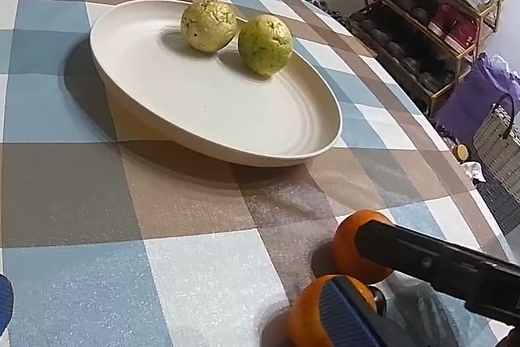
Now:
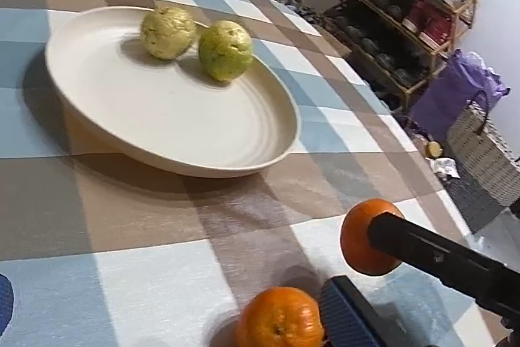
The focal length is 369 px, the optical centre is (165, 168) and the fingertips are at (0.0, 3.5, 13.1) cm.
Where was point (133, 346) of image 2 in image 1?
[184, 336]
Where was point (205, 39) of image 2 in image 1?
[246, 32]
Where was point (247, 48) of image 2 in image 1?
[288, 41]
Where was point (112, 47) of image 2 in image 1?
[153, 39]
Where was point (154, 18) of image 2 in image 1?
[196, 10]
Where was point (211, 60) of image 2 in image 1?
[252, 54]
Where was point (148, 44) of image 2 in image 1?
[190, 36]
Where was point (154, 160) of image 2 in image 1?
[204, 147]
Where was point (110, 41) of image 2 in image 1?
[151, 32]
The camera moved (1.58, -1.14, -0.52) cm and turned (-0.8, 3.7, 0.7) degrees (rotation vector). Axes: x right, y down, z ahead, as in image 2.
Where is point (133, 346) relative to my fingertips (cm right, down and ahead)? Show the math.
Same point in image 1: (184, 336)
Lens distortion: too large to triangulate
Depth by eye ~ 17.0 cm
Right of the camera ~ -1.6 cm
Down from the camera ~ 8.9 cm
From the fingertips = (right, down, depth) - fingertips = (-1.6, 8.9, 17.0) - (0.0, 3.5, 13.1) = (-1.6, 5.4, 3.9) cm
Between the fingers? no
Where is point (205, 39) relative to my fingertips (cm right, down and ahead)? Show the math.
Same point in image 1: (246, 32)
Lens distortion: too large to triangulate
Depth by eye ~ 33.4 cm
Right of the camera ~ 3.8 cm
Down from the camera ~ -12.3 cm
From the fingertips = (right, down, depth) - fingertips = (3.8, -12.3, 33.4) - (0.0, 3.5, 13.1) = (3.8, -15.8, 20.3) cm
Between the fingers? no
